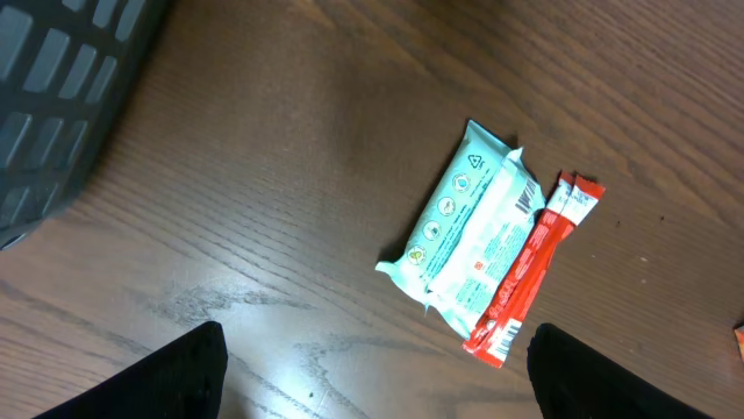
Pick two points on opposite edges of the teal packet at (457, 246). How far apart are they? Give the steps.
Actual span ~ 12.7 cm
Endpoints: (421, 303), (520, 149)
Span in pixels = sqrt((520 - 421)**2 + (303 - 149)**2) = 183 px
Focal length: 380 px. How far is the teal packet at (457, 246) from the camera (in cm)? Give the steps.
Depth = focal length * actual span / span in pixels = 380 * 12.7 / 183 = 26.4 cm
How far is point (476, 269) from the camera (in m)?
0.256
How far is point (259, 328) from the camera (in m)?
0.268
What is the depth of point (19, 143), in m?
0.155
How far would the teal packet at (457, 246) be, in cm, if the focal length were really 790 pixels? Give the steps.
Depth = focal length * actual span / span in pixels = 790 * 12.7 / 183 = 54.8 cm
